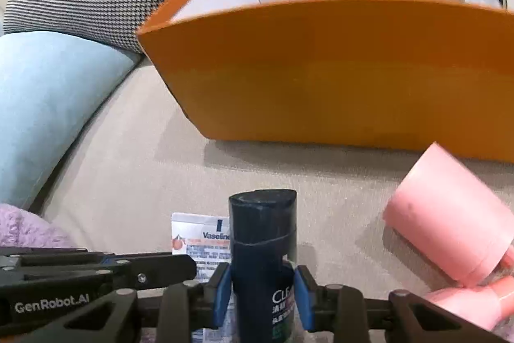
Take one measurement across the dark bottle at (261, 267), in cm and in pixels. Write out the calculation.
Actual size ≈ 2.6 cm
Opposite edges: (231, 267), (293, 267)
Size in the image = 293 − 231 = 62 px
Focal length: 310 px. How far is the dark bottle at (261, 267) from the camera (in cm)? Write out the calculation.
Distance from the camera = focal length × actual size / size in the image = 310 × 2.6 / 62 = 13.0 cm
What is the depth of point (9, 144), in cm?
29.9
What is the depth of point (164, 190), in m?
0.281
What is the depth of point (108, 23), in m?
0.352
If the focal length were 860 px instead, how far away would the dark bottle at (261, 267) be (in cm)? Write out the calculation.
Distance from the camera = focal length × actual size / size in the image = 860 × 2.6 / 62 = 36.1 cm
